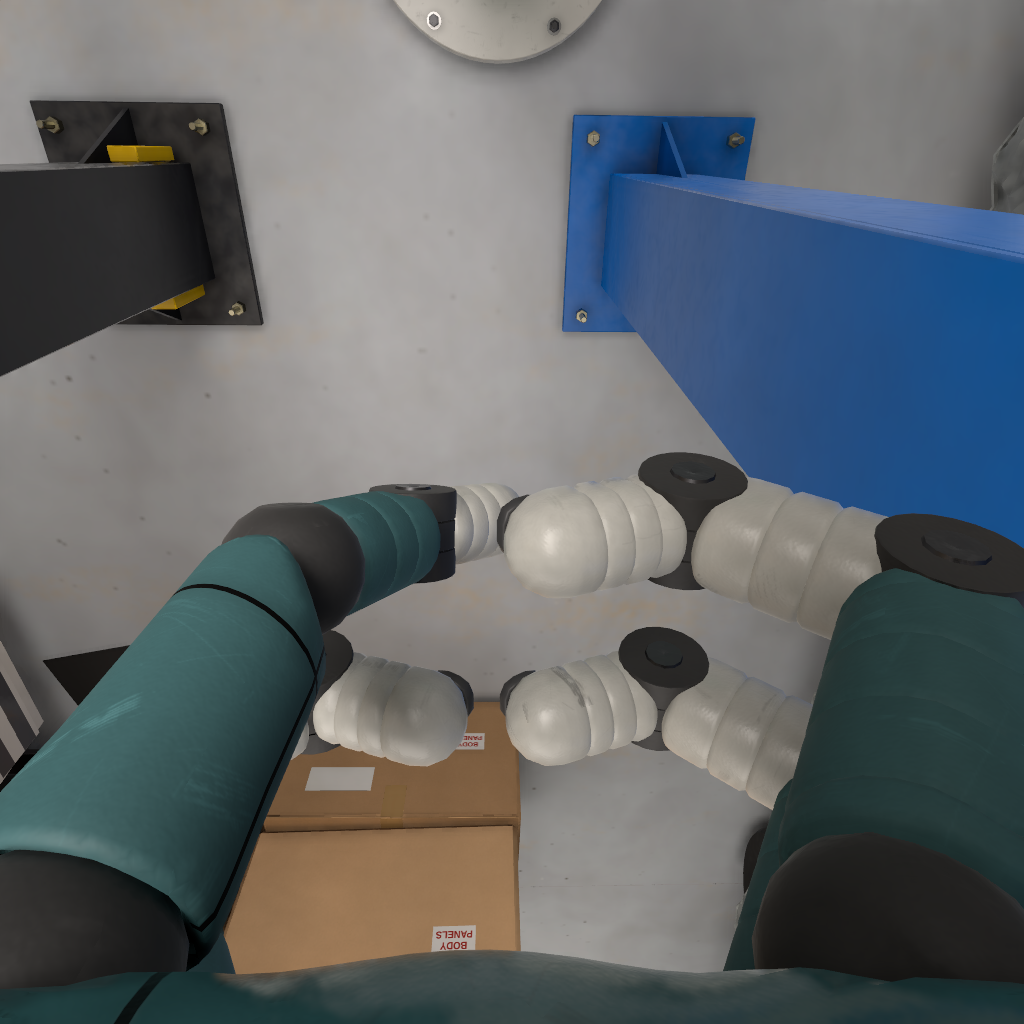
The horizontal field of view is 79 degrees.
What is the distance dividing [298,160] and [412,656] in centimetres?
135.2

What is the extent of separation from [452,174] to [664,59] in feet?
1.494

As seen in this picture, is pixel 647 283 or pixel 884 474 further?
pixel 647 283

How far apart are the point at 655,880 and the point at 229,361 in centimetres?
255.1

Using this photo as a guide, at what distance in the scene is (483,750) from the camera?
6.103 ft

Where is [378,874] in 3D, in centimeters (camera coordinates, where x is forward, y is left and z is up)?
(156.4, 33.7, -91.6)

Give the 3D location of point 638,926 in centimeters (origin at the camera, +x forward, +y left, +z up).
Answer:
(277.9, -56.8, -186.0)

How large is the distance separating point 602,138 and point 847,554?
54.30 inches

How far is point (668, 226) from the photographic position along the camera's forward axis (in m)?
0.832

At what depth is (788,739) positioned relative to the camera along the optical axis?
0.097 metres

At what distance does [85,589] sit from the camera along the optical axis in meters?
1.775

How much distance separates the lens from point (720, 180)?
1.006 meters

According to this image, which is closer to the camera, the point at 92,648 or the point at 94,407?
the point at 94,407

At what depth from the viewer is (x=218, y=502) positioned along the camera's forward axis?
64.64 inches

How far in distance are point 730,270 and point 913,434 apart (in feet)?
1.090

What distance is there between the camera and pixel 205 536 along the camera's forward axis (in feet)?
5.559

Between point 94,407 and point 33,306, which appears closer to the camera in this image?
point 33,306

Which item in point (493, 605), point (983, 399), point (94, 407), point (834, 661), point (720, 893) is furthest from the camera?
point (720, 893)

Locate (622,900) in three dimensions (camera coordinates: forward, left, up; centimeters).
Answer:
(266.8, -47.6, -167.4)

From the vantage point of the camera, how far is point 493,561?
1758mm

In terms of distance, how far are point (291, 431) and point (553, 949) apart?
2.692m

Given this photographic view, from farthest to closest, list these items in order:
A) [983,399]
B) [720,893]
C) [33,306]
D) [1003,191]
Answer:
[720,893]
[1003,191]
[33,306]
[983,399]

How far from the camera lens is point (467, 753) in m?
1.849
